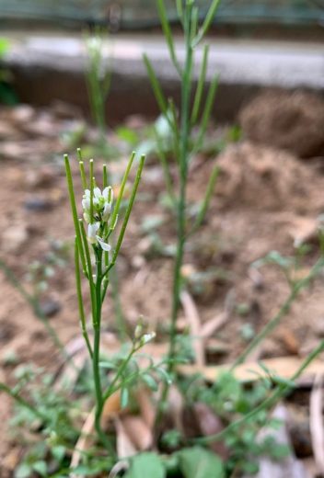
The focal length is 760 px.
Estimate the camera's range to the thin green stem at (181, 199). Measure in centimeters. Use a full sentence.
The thin green stem at (181, 199) sits 30.2 centimeters from the camera.

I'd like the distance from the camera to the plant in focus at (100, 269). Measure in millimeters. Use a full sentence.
The plant in focus at (100, 269) appears at a camera distance of 231 millimeters.

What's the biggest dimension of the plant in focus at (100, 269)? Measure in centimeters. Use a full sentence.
At full length, the plant in focus at (100, 269) measures close to 8.9 centimeters.

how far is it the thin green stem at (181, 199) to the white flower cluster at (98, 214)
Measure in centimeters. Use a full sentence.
The real-world distance between the thin green stem at (181, 199) and the white flower cluster at (98, 214) is approximately 8.1 centimeters.

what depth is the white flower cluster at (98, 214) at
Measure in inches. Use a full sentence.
The estimated depth of the white flower cluster at (98, 214) from the camera is 8.9 inches.

